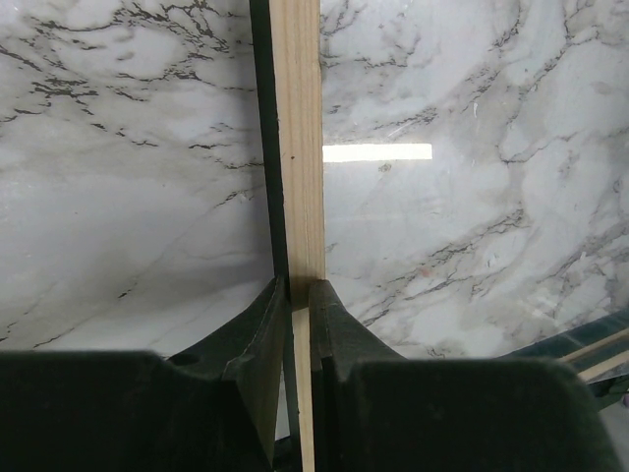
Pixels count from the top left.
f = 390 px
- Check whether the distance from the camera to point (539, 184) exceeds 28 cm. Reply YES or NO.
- NO
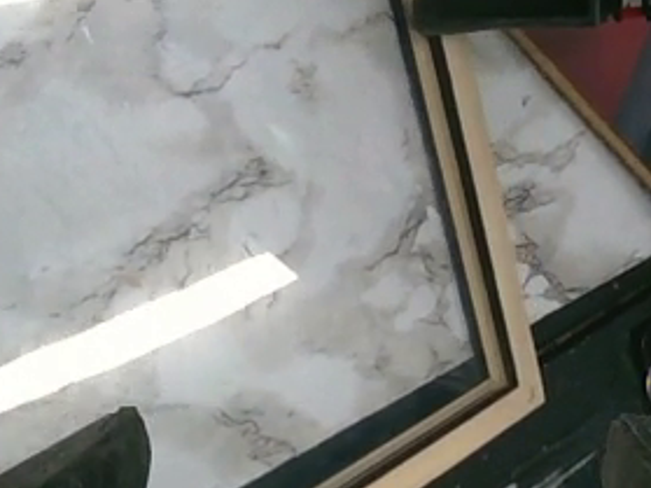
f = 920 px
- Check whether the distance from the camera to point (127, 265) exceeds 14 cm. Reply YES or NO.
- YES
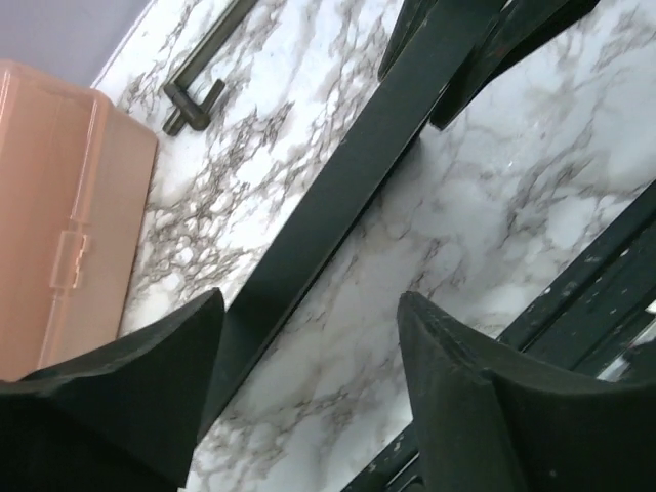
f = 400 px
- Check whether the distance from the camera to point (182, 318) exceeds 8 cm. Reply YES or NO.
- YES
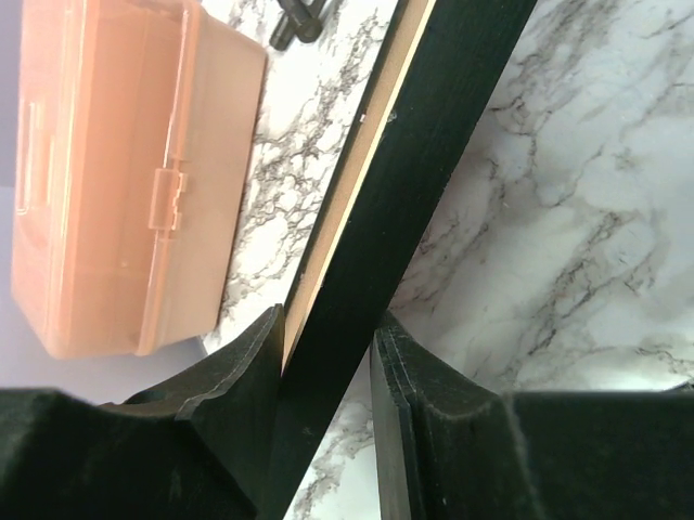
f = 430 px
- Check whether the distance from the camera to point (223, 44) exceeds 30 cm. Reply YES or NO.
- YES
